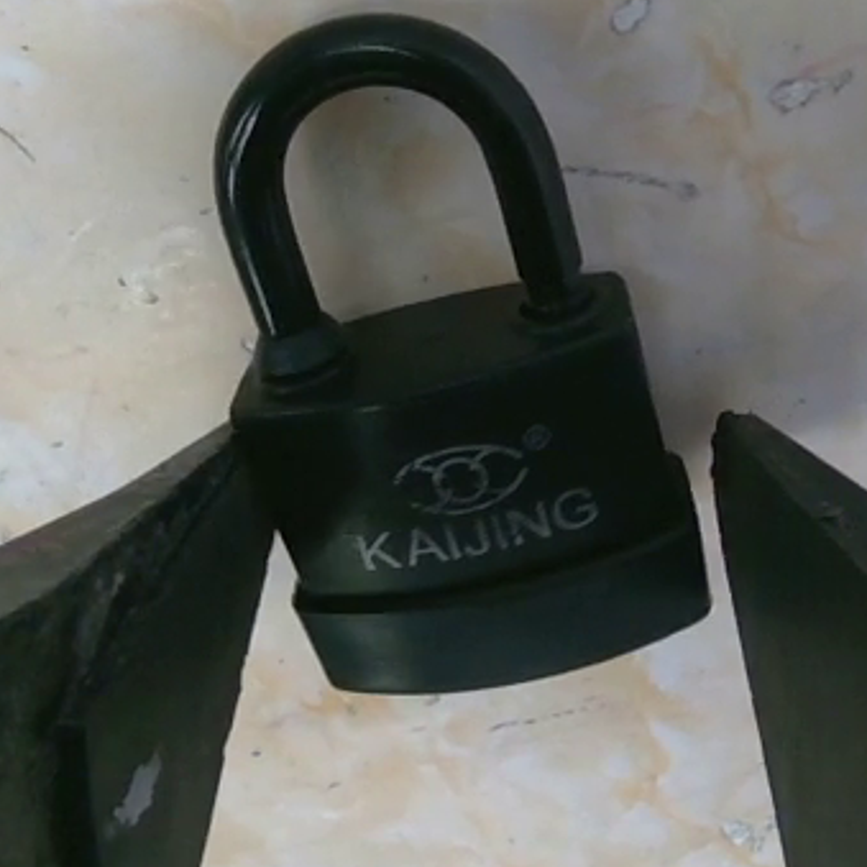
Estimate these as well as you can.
With the gripper opened to 4 cm, will the black padlock fit between the fingers? Answer yes or no.
no
distance camera the black padlock
[cm] Round it.
12 cm
